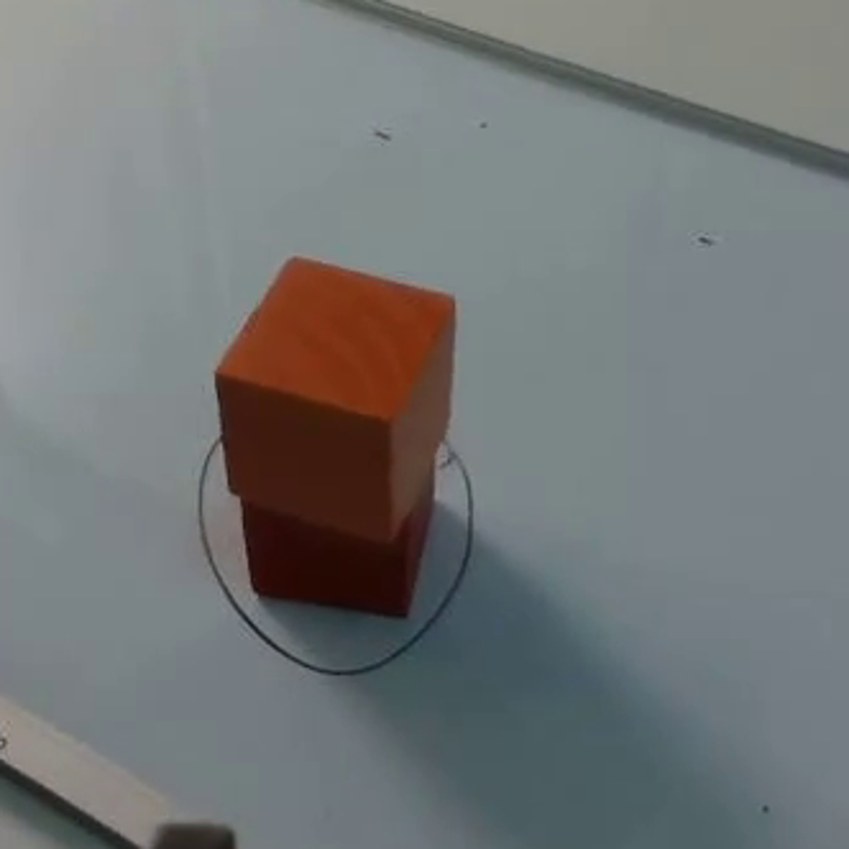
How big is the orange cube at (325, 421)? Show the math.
Physical size ≈ 6.8 cm
Edge pixels: (300, 521), (362, 275)
Size in the image = √((362 - 300)² + (521 - 275)²) = 254 px
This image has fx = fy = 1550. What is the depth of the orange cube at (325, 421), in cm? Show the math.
Depth = focal length · physical size / size in the image = 1550 · 6.8 / 254 = 41.5 cm
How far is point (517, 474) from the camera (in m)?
0.507
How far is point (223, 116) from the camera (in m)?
0.650
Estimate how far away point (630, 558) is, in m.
0.482
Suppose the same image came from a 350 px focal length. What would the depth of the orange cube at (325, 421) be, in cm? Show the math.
Depth = focal length · physical size / size in the image = 350 · 6.8 / 254 = 9.4 cm
